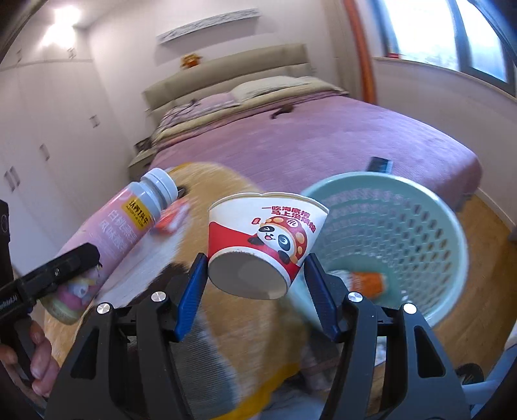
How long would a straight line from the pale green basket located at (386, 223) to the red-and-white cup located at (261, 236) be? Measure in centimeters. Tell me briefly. About 32.0 cm apart.
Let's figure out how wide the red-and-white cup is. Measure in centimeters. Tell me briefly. 6.3 cm, roughly.
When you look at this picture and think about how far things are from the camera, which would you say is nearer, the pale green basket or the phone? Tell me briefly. Going with the pale green basket.
